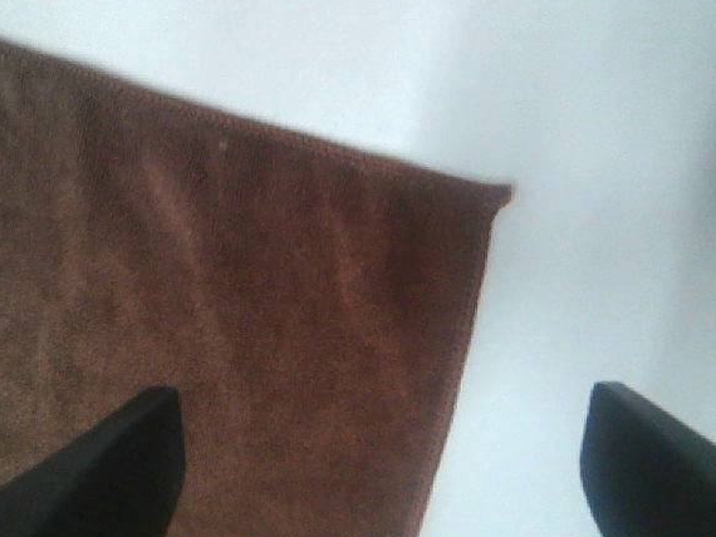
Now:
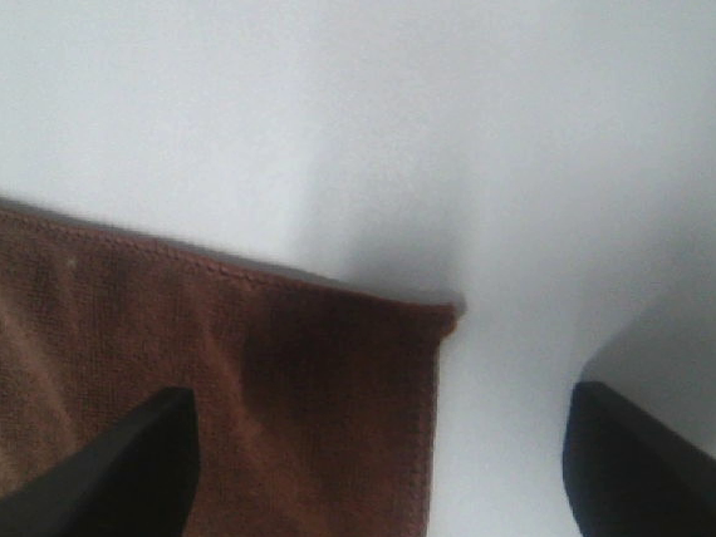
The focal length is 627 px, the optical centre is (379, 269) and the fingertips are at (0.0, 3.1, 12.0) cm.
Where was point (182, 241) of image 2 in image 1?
[313, 131]
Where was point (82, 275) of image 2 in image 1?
[231, 155]
